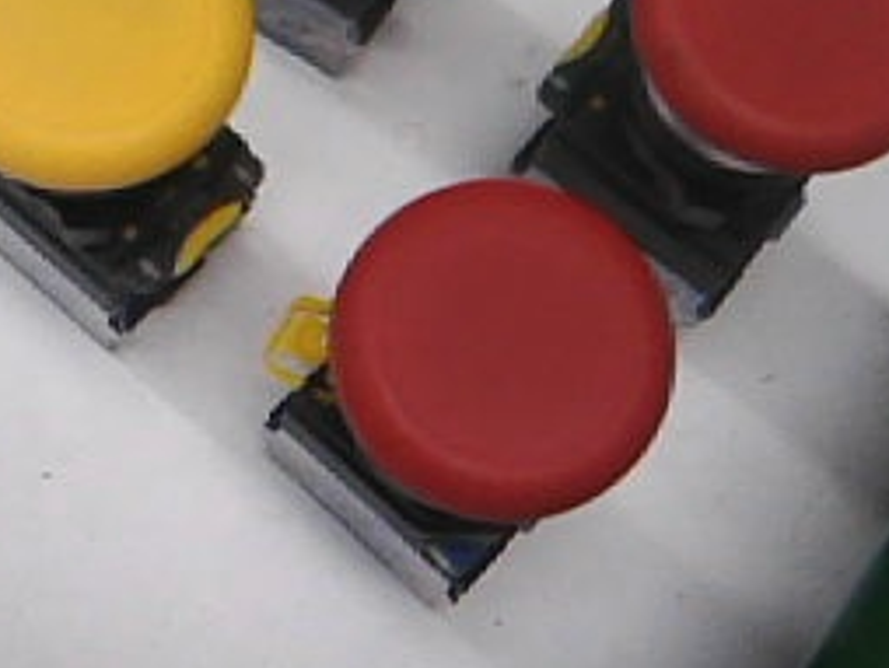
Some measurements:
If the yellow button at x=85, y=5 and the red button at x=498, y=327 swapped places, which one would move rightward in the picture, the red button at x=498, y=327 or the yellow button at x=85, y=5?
The yellow button
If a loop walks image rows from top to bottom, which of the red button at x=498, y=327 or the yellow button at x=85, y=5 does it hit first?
The yellow button
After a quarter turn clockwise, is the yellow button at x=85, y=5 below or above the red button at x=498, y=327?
Above
